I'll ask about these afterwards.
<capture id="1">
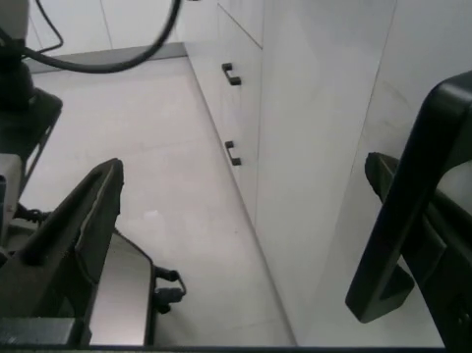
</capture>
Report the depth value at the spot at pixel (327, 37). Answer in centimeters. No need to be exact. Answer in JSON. {"result_cm": 35}
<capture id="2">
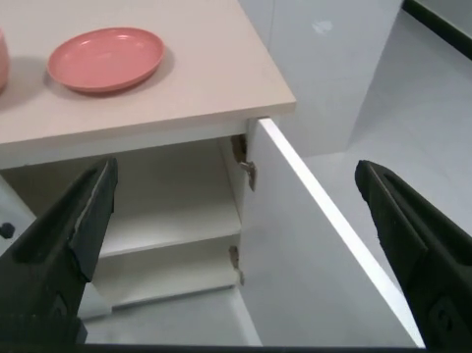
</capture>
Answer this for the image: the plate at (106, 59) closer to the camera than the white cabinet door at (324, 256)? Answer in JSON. {"result": false}
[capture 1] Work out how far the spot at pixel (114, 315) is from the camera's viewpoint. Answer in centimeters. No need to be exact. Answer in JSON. {"result_cm": 51}
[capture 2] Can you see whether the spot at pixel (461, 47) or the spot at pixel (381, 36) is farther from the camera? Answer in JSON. {"result": "spot at pixel (461, 47)"}
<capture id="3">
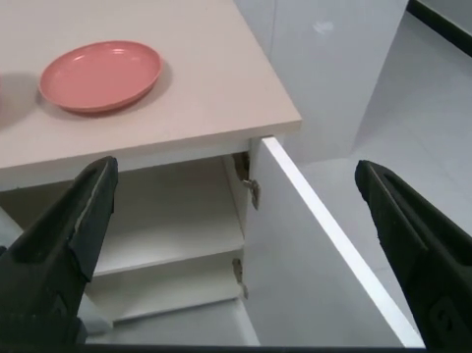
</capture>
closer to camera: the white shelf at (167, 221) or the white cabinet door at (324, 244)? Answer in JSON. {"result": "white cabinet door"}
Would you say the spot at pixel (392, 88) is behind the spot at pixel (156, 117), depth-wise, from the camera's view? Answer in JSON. {"result": true}
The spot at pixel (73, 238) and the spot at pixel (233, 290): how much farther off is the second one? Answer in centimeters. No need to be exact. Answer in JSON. {"result_cm": 86}
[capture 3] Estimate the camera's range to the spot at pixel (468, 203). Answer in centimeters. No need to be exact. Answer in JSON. {"result_cm": 139}
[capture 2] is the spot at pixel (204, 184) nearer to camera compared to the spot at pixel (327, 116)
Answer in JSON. {"result": true}
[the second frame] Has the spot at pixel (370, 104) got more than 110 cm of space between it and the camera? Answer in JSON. {"result": true}
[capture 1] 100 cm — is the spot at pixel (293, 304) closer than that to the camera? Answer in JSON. {"result": true}
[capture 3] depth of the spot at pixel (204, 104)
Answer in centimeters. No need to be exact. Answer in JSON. {"result_cm": 45}
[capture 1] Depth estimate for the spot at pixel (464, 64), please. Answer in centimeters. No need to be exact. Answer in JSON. {"result_cm": 20}
